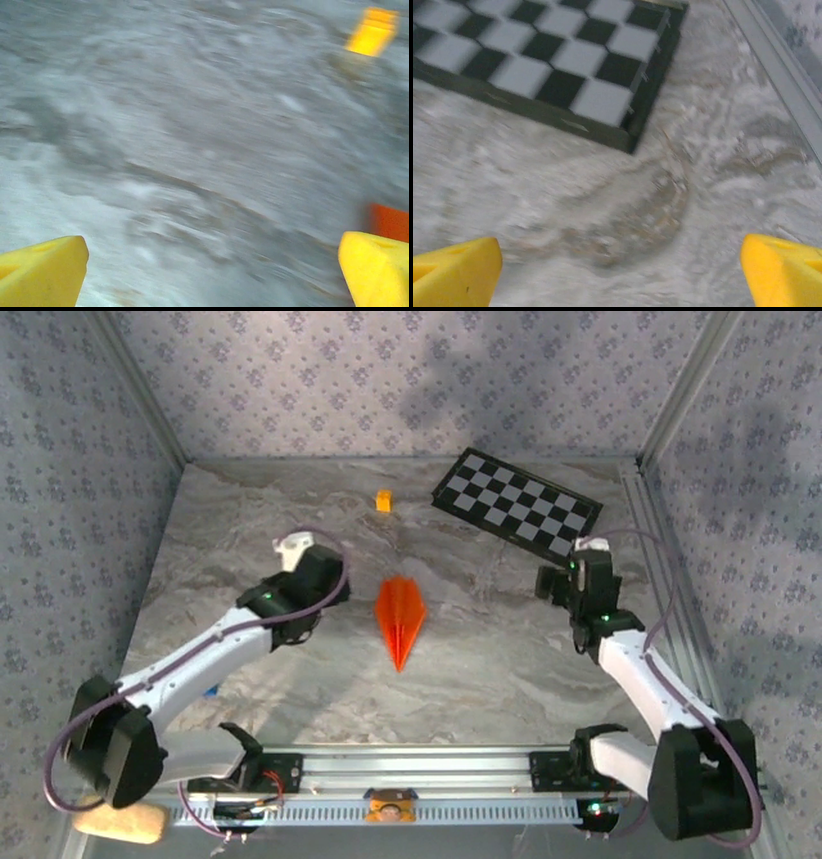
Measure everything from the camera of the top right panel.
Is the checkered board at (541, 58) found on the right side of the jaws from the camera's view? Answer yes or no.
No.
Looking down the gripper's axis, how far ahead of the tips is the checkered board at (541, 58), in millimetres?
183 millimetres.
